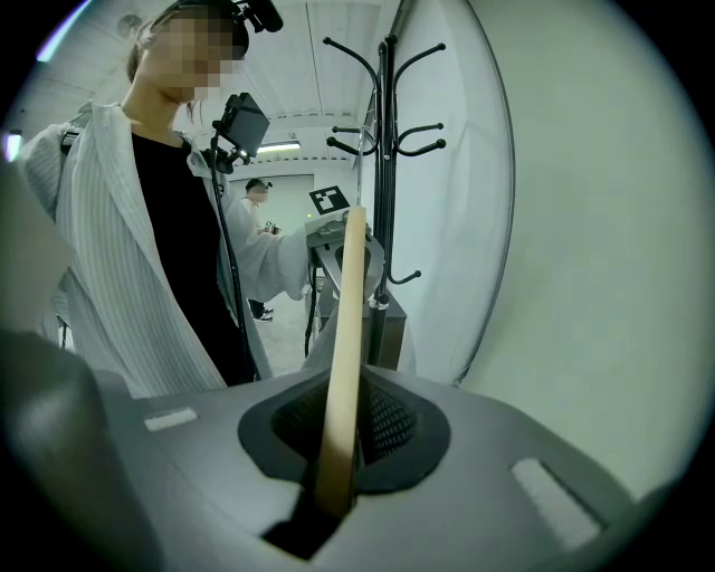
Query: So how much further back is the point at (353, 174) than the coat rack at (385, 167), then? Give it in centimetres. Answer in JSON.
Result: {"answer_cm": 360.5}
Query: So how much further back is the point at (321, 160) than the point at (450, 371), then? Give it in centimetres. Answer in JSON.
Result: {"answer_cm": 303.6}
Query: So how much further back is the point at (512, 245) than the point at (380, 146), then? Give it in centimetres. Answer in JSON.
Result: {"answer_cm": 11.7}
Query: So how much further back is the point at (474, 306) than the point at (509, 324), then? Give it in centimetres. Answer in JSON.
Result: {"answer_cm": 9.8}
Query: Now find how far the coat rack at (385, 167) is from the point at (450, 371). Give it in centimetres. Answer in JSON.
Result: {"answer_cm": 78.0}
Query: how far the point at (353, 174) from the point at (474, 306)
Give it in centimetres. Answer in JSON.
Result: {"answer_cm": 448.8}
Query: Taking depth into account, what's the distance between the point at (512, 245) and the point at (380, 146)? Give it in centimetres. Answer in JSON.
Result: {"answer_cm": 47.9}
